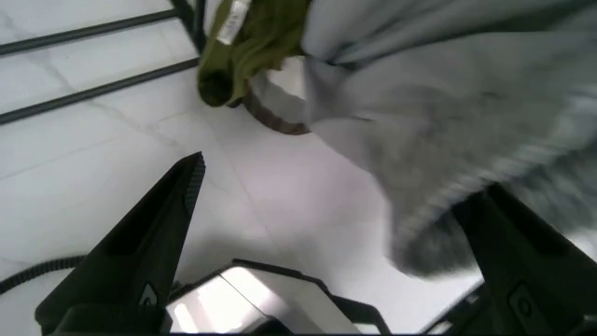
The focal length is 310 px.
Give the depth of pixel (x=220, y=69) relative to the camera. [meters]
Pixel (x=220, y=69) sits about 0.387 meters away.
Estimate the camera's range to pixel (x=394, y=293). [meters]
I'd say 0.833 meters.
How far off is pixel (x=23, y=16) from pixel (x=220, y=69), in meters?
roughly 0.599 meters
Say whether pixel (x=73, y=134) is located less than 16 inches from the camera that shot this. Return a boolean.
False
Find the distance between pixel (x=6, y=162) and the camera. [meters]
I'd estimate 0.582 meters.
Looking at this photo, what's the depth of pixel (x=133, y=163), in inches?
The depth is 26.0 inches.
